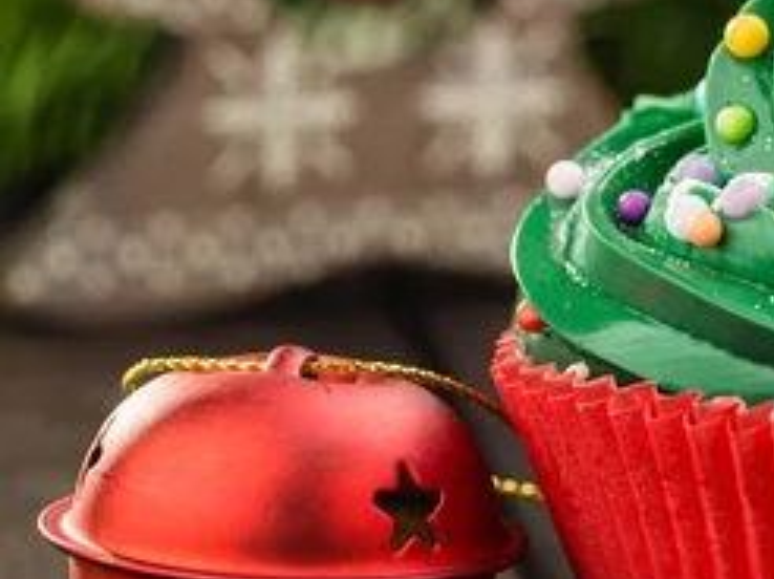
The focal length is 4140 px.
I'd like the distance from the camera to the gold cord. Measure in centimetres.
33.5 cm
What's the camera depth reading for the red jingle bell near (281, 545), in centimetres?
32.1 cm
